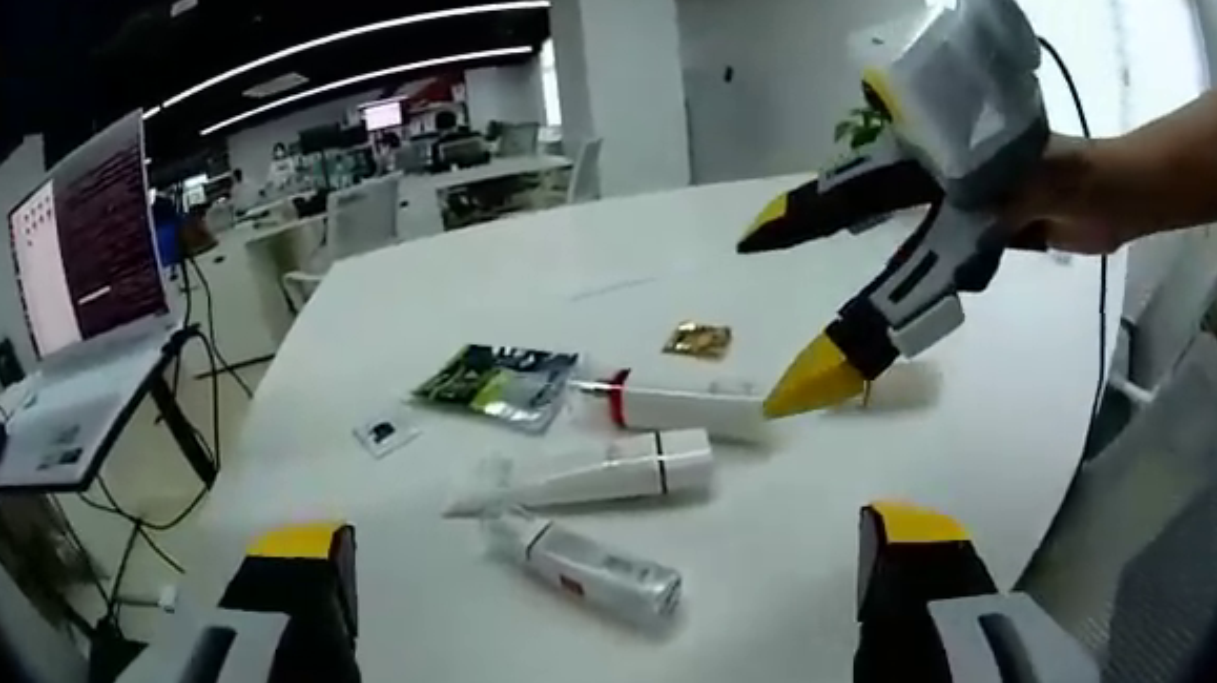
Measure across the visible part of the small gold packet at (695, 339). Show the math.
Real span ≈ 6.6 cm
Edge pixels: (668, 336), (729, 344)
Span in pixels = √((729 - 668)² + (344 - 336)²) = 62 px
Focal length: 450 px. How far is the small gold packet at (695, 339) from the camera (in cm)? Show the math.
Distance = focal length × real span / span in pixels = 450 × 6.6 / 62 = 47.9 cm
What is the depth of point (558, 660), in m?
0.181
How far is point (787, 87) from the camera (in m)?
2.766
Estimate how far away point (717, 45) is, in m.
3.279
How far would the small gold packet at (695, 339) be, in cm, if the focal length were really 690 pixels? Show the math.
Distance = focal length × real span / span in pixels = 690 × 6.6 / 62 = 73.5 cm
